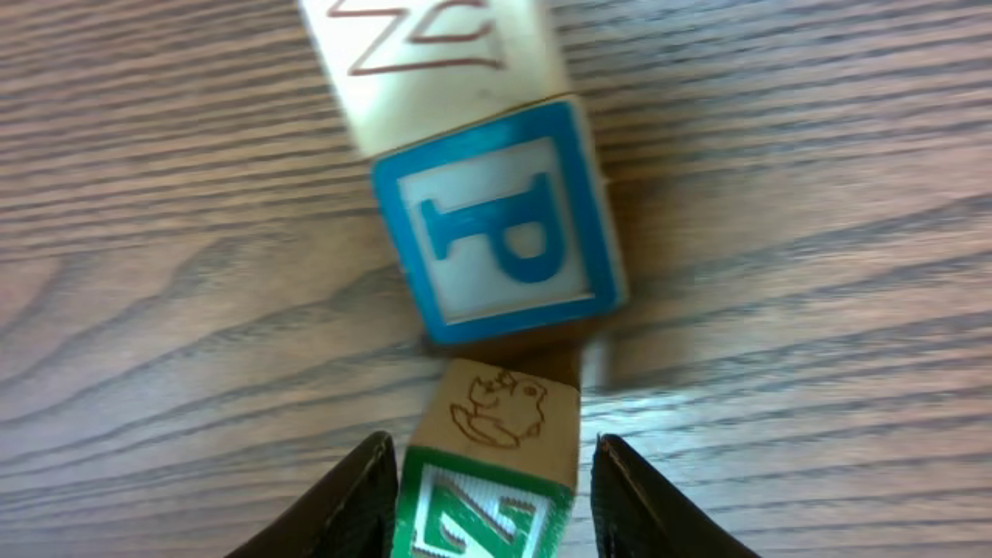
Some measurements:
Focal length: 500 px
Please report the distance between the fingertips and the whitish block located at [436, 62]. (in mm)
That's about 70 millimetres.
